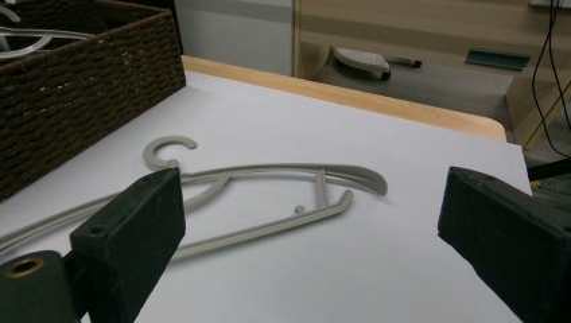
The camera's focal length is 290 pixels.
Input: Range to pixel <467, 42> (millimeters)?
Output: 1199 mm
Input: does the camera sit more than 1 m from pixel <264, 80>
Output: no
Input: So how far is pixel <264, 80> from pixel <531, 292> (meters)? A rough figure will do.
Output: 0.54 m
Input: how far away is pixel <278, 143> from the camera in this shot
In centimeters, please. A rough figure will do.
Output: 38 cm
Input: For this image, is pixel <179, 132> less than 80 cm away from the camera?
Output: yes
